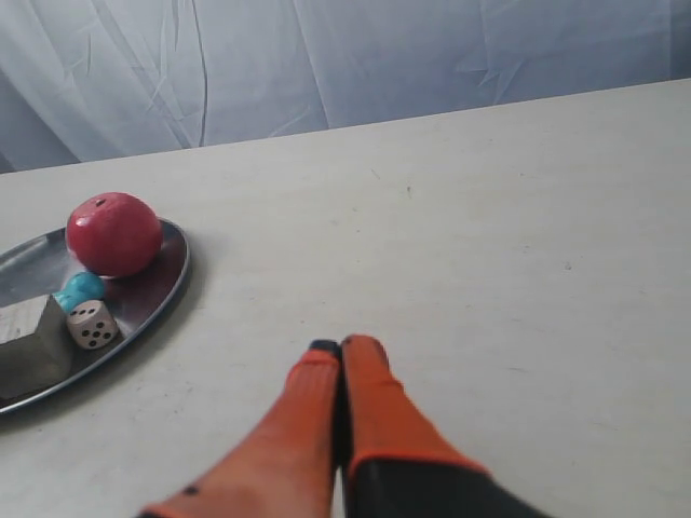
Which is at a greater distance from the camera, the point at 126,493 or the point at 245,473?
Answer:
The point at 126,493.
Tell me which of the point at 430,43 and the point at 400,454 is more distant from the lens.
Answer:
The point at 430,43.
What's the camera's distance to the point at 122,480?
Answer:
~323 millimeters.
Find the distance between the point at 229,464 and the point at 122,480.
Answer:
~302 millimeters.
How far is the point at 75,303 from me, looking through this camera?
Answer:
~445 millimeters.
